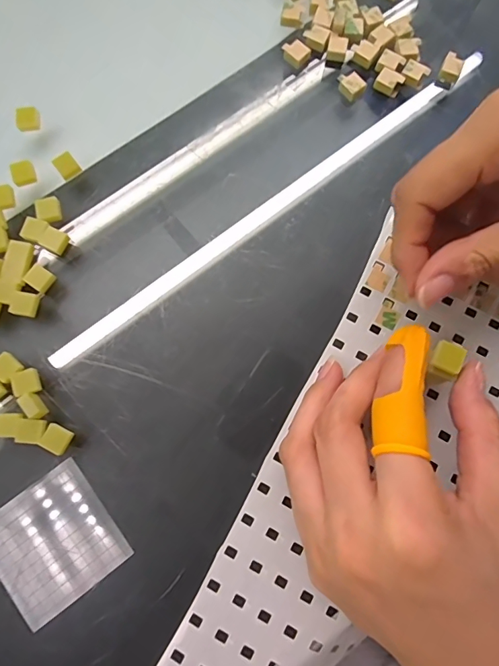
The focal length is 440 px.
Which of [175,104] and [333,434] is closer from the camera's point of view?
[333,434]

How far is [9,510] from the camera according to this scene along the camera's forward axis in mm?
2193

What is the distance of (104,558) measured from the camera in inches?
92.63

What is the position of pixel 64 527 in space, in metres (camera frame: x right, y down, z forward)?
(-0.955, 1.000, 2.283)

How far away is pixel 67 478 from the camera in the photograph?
232.6 centimetres

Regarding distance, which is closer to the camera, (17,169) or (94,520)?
(17,169)

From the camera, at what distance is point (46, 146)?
3.586 ft

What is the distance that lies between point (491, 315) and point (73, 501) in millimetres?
2503

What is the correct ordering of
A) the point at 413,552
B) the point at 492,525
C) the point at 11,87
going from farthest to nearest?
1. the point at 11,87
2. the point at 492,525
3. the point at 413,552

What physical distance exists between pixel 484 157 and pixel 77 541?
264.1 cm

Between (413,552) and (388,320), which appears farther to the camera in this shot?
(388,320)

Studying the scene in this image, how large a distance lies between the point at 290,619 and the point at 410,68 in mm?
269

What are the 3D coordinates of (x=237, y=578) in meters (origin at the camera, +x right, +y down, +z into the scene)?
(-0.005, 0.102, 0.184)

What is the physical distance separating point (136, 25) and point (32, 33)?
0.223m

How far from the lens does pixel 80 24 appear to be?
0.940m

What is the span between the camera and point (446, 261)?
0.543 ft

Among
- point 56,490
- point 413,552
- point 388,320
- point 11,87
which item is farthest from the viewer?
point 56,490

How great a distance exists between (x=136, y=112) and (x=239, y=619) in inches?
45.89

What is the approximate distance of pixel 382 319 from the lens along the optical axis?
8.22 inches

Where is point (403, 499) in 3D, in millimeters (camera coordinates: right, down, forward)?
(49, 53, 140)

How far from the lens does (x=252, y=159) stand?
0.960 metres

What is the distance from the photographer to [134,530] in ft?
7.843

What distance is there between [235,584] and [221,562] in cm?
1.0
